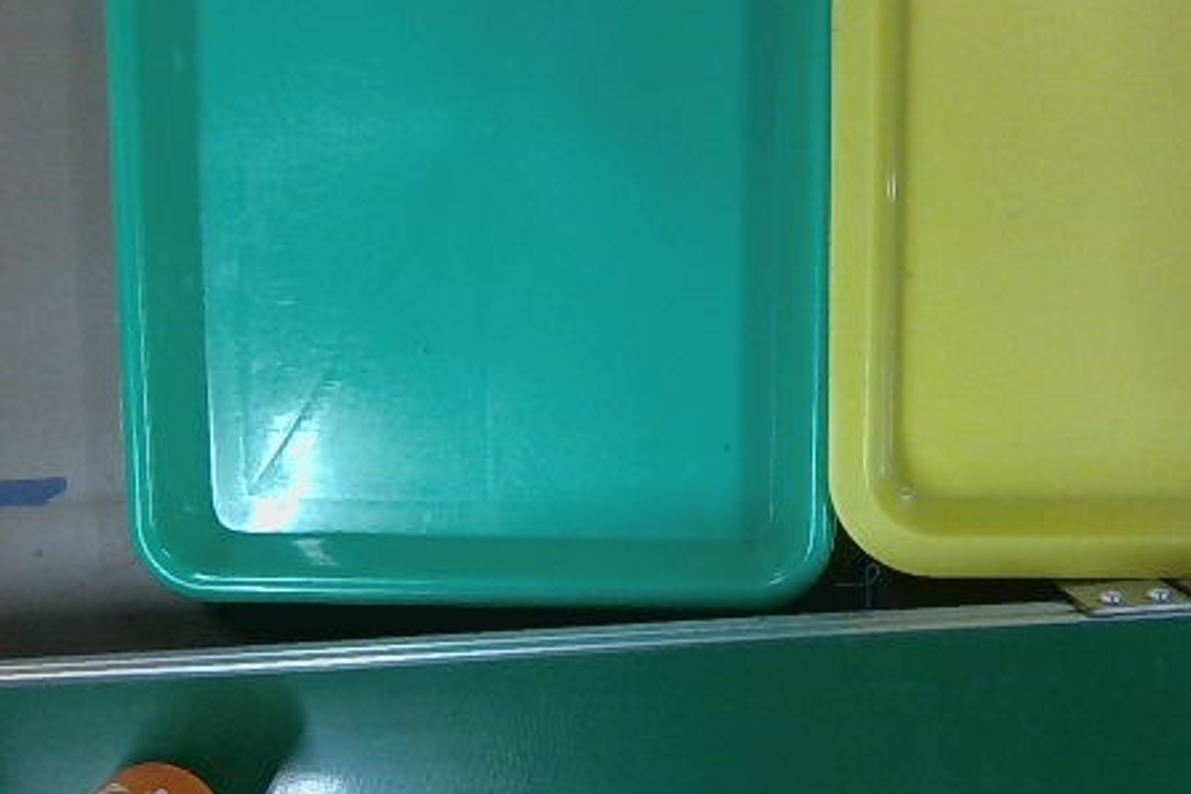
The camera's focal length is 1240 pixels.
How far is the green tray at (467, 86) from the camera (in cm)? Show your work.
Physical size: about 24.8 cm
Opposite edges: (118, 211), (824, 211)
Size in the image = 824 - 118 = 706 px
Depth = focal length * physical size / size in the image = 1240 * 24.8 / 706 = 43.6 cm
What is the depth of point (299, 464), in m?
0.46
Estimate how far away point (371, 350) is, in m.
0.46
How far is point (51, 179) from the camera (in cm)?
45.7
